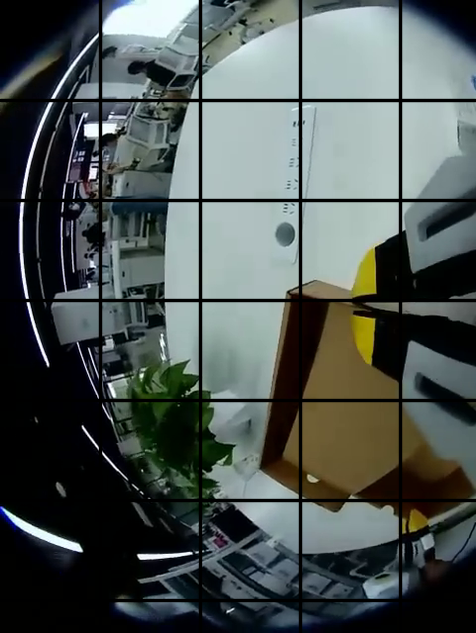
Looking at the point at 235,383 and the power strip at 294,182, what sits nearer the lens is the power strip at 294,182.
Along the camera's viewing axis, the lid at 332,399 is 0.177 m out.
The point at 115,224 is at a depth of 2.104 m.
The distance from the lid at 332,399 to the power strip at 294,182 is 0.316 m.
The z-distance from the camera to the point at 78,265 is 3.831 m.
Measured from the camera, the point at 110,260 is 3.709 m away.
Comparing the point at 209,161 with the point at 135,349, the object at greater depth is the point at 135,349.
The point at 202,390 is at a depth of 0.459 m.
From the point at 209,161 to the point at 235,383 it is 0.610 m.
